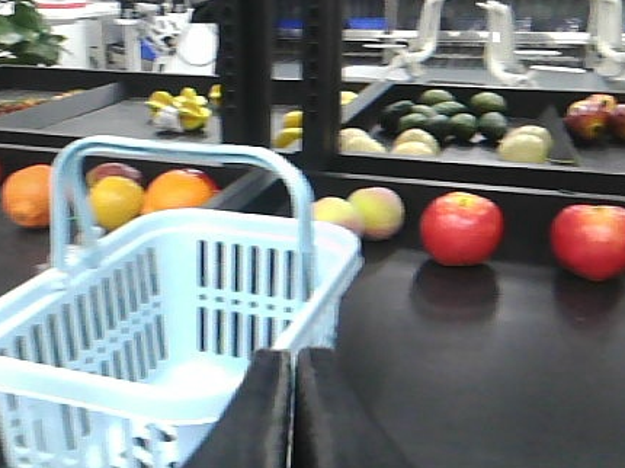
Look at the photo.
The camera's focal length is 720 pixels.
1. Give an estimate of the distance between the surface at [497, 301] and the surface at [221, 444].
0.766 m
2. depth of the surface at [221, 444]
0.086 m
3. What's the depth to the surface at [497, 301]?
0.818 m
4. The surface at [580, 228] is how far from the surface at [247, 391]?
0.818 m
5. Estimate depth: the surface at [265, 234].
0.615 m
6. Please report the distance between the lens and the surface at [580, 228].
0.851 m
